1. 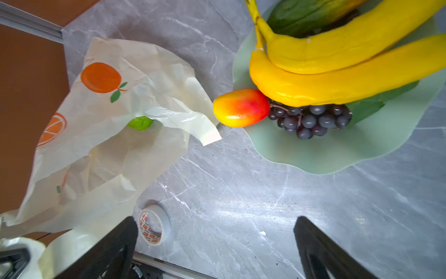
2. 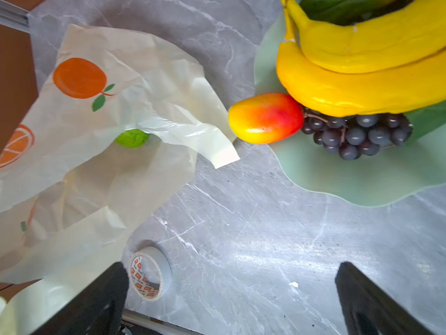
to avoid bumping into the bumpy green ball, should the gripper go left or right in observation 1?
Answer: right
